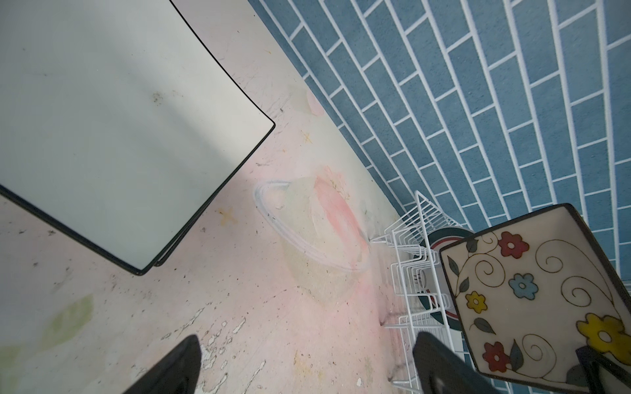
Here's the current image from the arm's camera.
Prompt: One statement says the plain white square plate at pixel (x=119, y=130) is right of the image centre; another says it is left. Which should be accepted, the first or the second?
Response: the second

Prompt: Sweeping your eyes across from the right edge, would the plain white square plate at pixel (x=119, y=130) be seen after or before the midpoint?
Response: after

